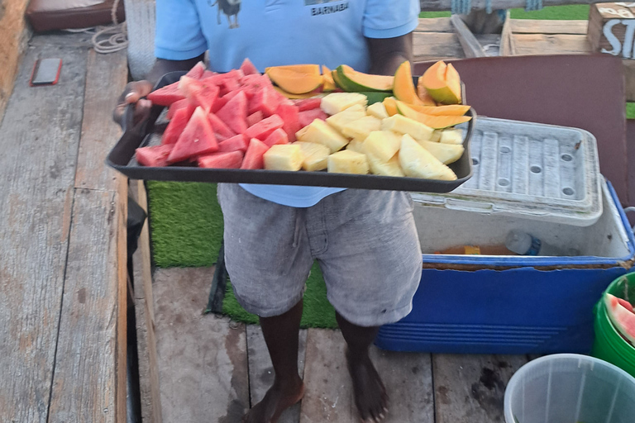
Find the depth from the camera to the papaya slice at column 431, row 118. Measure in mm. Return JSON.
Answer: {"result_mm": 1172}
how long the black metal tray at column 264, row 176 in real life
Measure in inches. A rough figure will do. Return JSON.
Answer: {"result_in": 20}
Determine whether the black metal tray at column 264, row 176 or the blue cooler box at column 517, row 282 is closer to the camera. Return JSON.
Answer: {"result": "black metal tray"}
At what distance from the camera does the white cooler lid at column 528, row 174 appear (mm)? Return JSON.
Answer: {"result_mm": 1592}
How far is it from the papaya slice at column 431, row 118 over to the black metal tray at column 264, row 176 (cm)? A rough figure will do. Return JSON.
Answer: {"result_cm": 28}
